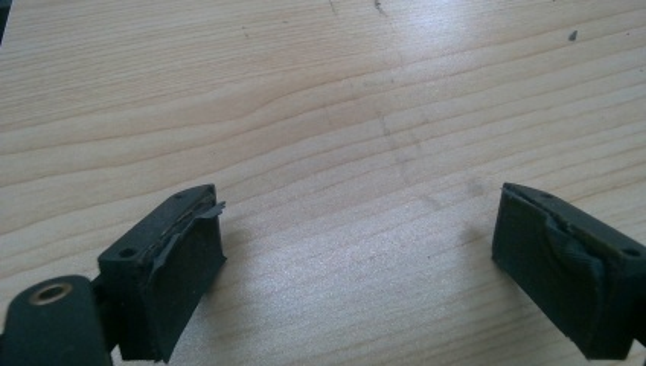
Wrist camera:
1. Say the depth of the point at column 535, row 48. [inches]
The depth is 5.6 inches.
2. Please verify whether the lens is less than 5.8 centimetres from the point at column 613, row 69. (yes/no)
no
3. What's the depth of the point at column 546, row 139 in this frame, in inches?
4.8 inches or so.
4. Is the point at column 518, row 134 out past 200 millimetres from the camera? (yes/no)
no
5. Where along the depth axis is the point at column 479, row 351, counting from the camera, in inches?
Close to 3.6 inches.
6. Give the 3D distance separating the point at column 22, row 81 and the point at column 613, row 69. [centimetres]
It comes to 24.4 centimetres.
